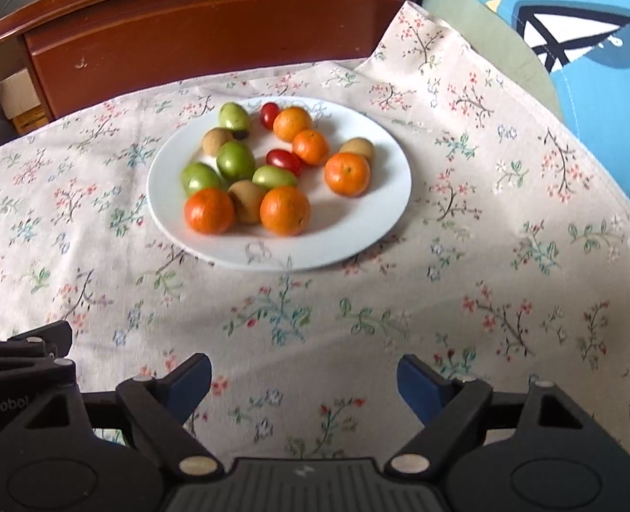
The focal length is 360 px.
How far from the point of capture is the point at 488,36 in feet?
0.827

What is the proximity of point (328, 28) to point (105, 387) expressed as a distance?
39.4 centimetres

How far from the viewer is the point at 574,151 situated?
0.195m

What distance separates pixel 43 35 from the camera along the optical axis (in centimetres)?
24.5

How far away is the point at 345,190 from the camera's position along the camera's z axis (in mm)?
249

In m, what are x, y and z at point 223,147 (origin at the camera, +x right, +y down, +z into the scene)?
(-0.068, -0.081, 0.254)

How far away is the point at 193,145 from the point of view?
0.936 ft

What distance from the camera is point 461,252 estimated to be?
0.233 metres

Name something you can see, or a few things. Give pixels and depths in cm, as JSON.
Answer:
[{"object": "white plate", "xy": [386, 220], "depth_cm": 23.9}, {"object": "floral cloth", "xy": [478, 289], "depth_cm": 22.1}]

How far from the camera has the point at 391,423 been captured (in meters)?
0.170

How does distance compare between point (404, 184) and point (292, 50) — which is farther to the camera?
point (292, 50)

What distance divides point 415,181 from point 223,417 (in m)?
0.227

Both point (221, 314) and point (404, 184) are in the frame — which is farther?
point (404, 184)

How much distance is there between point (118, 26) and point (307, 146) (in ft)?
0.821

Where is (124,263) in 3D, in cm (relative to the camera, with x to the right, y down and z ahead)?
(-13.3, 0.4, 22.7)

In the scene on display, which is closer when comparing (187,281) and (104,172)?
(187,281)

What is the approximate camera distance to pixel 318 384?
183mm

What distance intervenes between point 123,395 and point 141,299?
150mm
